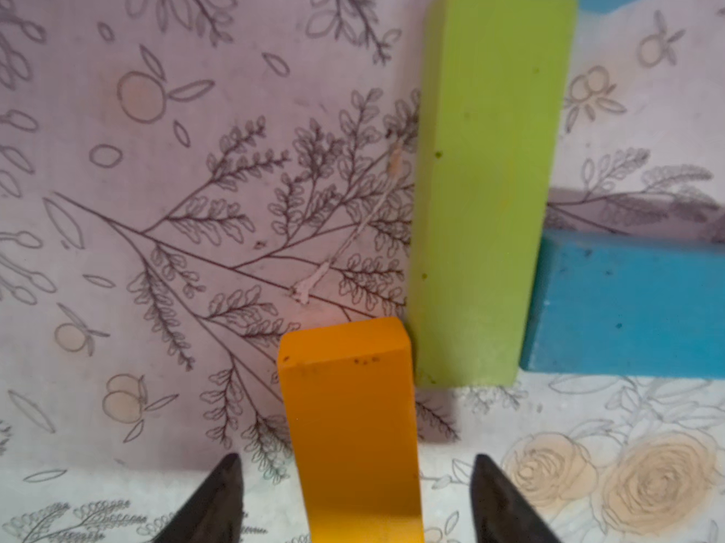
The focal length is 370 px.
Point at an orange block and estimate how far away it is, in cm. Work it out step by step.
Pixel: (355, 448)
Endpoints: (296, 457), (416, 438)
Size in pixels = sqrt((416 - 296)^2 + (457 - 438)^2) = 121 px
Real size ≈ 2.6 cm
Distance = focal length * real size / size in pixels = 370 * 2.6 / 121 = 8.0 cm
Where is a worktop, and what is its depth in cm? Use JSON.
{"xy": [19, 216], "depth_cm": 7.5}
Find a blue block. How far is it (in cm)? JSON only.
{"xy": [699, 312], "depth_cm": 8.2}
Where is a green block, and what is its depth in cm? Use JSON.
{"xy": [486, 181], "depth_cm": 7.1}
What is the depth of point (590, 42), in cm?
7.6
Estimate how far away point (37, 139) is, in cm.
7.2
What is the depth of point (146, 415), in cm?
9.1
